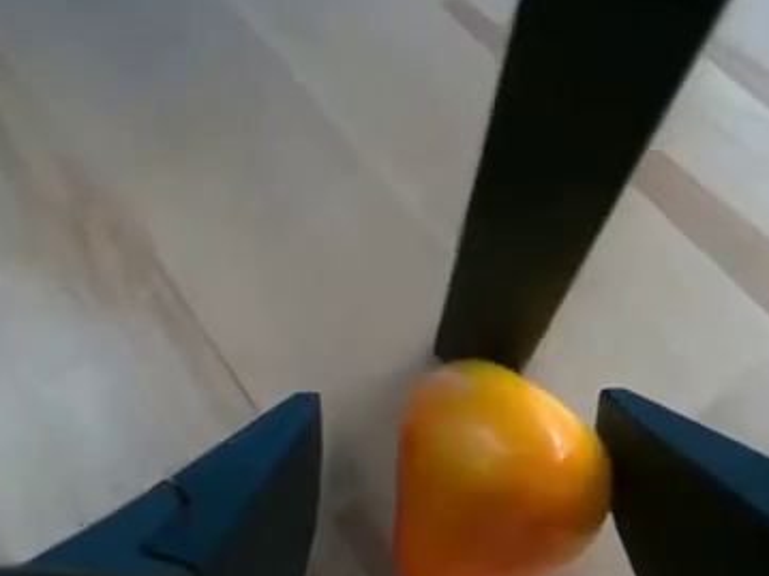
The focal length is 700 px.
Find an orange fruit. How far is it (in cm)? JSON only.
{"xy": [504, 470], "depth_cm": 8.9}
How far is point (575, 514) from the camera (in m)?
0.09
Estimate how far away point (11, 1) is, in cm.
16.8
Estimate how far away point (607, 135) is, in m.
0.06
